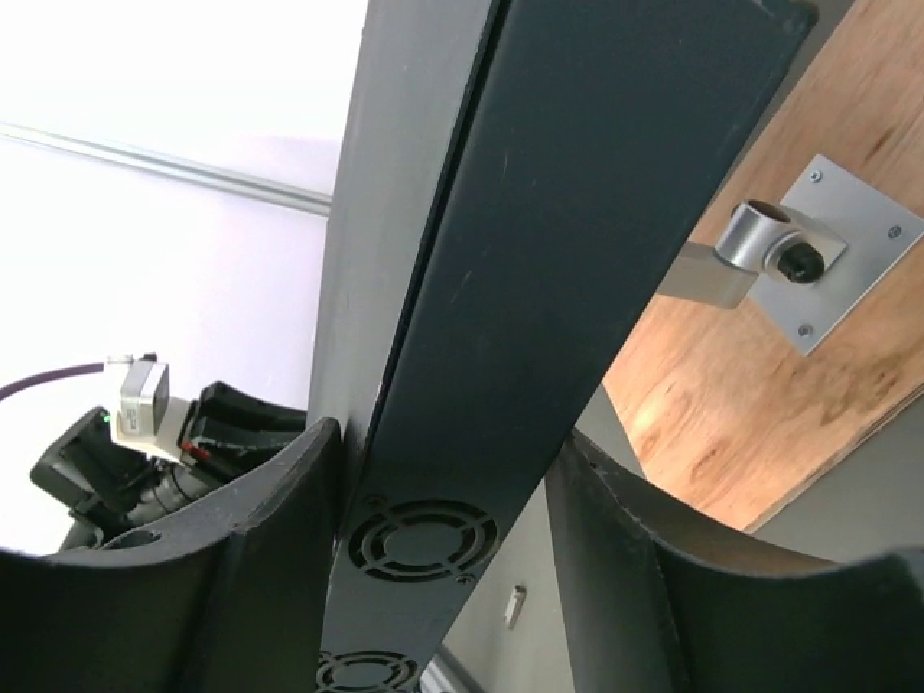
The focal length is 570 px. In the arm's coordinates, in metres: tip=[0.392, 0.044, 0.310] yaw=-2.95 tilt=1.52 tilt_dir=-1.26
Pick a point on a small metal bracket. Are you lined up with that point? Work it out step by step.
Small metal bracket: pixel (877, 230)
Where the gripper would land if it went straight down: (447, 428)
Gap right in the picture ≈ 0.006 m
Gap up in the picture ≈ 0.176 m
Picture right, in the arm's axes = (cos(yaw), sin(yaw)) = (cos(-2.95), sin(-2.95)) = (-0.982, -0.190)
Picture up, in the arm's axes = (-sin(yaw), cos(yaw)) = (0.190, -0.982)
Move = gap right * picture right + gap up * picture up = 0.006 * (-0.982, -0.190) + 0.176 * (0.190, -0.982) = (0.028, -0.174) m
Goal = tip + move = (0.392, 0.044) + (0.028, -0.174) = (0.420, -0.130) m
Distance to move = sqrt(0.028^2 + (-0.174)^2) = 0.176 m
Lined up (within 0.02 m)? 0.176 >= 0.02, so no
